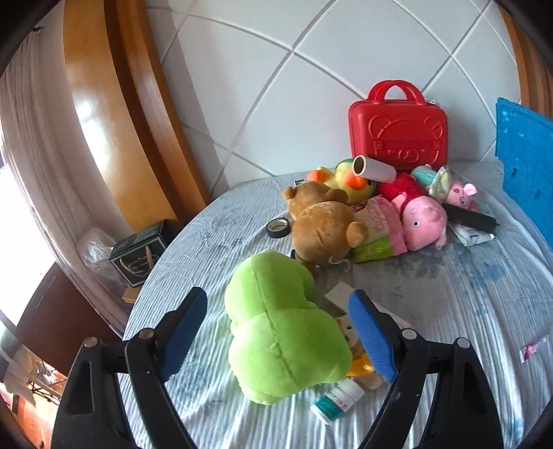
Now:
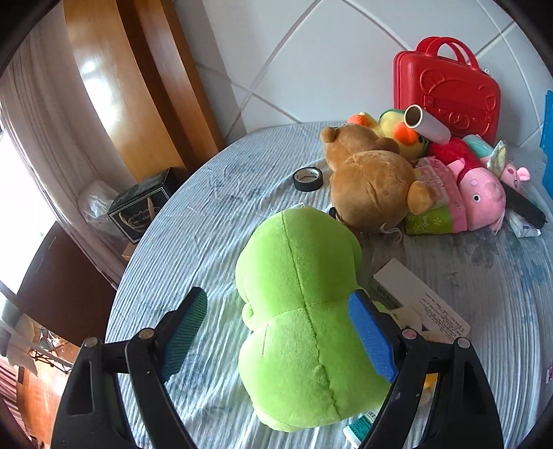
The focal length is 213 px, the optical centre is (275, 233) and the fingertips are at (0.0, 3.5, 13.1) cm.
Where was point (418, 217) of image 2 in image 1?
[363, 248]
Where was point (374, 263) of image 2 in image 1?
[328, 287]
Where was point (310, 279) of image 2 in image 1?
[270, 295]
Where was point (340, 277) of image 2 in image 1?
[289, 293]
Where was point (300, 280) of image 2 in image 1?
[263, 296]
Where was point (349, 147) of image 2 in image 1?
[304, 201]
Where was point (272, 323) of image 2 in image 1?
[246, 324]
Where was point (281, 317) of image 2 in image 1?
[252, 320]
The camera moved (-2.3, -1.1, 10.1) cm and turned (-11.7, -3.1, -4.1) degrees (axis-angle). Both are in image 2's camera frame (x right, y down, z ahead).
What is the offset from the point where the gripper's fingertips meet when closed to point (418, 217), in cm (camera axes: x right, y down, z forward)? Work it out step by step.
Same point in image 1: (363, 248)
Lens distortion: too large to triangulate
Estimated depth ~ 24.9 cm
Right of the camera ~ 20.0 cm
Down from the camera ~ -2.3 cm
From the fingertips = (right, down, depth) - fingertips = (20.0, -2.3, 24.9) - (0.0, 3.5, 13.1) = (20.0, -5.8, 11.8) cm
Between the fingers? no
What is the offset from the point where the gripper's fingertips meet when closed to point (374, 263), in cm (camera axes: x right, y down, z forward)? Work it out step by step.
Same point in image 1: (328, 287)
Lens distortion: too large to triangulate
Estimated depth ~ 24.9 cm
Right of the camera ~ 12.5 cm
Down from the camera ~ 3.8 cm
From the fingertips = (right, down, depth) - fingertips = (12.5, 3.8, 24.9) - (0.0, 3.5, 13.1) = (12.5, 0.3, 11.8) cm
Between the fingers? no
